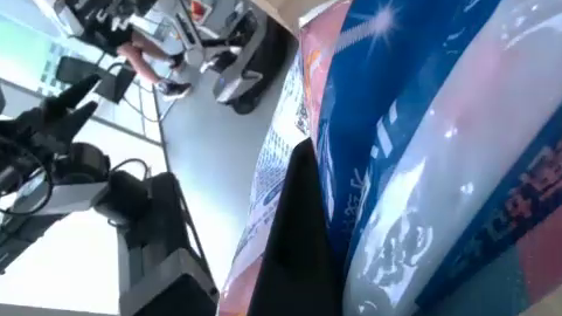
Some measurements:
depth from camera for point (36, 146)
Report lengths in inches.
22.0 in

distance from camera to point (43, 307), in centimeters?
161.6 cm

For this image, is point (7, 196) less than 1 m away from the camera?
yes

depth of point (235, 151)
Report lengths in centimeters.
232.2 cm

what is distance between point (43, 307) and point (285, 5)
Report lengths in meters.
1.582 m

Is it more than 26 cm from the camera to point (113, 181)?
yes

